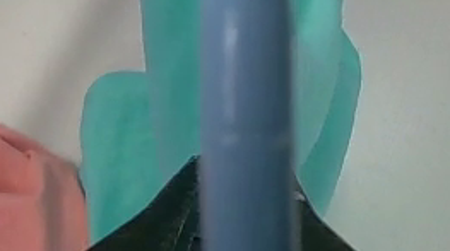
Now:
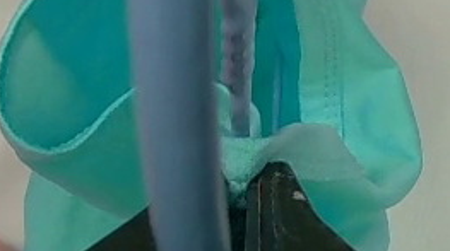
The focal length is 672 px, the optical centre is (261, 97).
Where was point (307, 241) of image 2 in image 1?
on the gripper
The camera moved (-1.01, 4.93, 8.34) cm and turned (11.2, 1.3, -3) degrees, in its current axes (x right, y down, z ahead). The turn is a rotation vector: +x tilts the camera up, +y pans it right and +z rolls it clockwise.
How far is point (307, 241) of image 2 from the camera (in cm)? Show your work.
In image 1: it moves with the camera, so can't triangulate
Depth ≈ 9.5 cm
